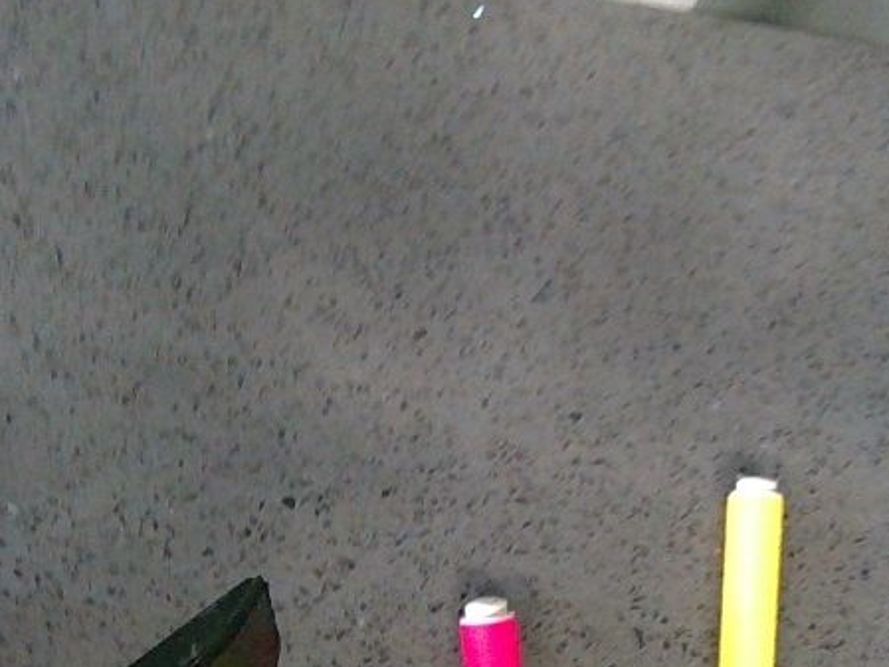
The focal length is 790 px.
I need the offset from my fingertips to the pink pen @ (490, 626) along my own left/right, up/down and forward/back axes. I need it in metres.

0.017 m left; 0.075 m down; 0.074 m forward

